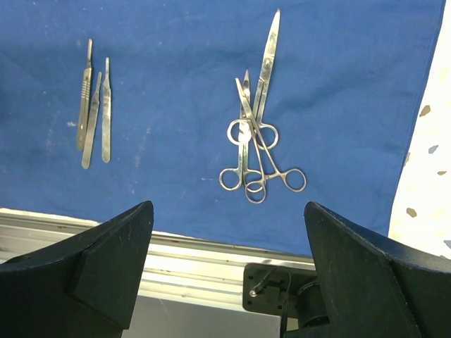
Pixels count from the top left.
| forward end effector travel left to the aluminium rail at (184, 264) | 6.5 cm. |
| the aluminium rail at (184, 264) lateral side relative to the gripper | Left. |
